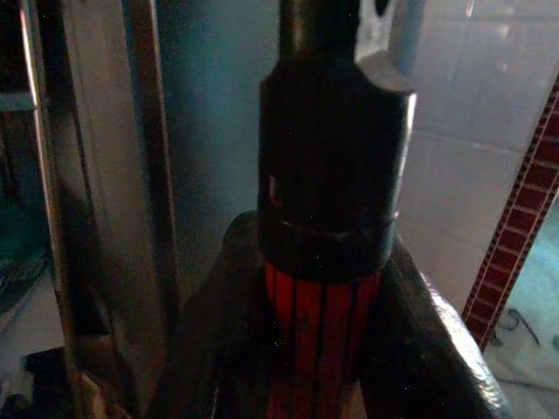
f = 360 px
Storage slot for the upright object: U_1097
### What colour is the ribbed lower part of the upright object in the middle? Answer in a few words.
Red with dark lines

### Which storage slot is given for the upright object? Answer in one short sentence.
The storage slot given for the upright object is U_1097.

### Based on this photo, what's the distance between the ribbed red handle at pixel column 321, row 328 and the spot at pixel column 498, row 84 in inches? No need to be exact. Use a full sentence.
Measured point to point, the ribbed red handle at pixel column 321, row 328 and the spot at pixel column 498, row 84 are 31 inches apart.

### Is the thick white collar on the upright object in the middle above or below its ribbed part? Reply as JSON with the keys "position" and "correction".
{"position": "above", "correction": "The thick collar is black, not white."}

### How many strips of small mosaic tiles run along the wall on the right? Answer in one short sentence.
There is one strip of small mosaic tiles.

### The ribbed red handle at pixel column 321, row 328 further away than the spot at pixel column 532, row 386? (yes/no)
no

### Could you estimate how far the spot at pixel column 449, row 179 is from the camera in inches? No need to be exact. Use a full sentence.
Judging by eye, the spot at pixel column 449, row 179 is 31 inches from the camera.

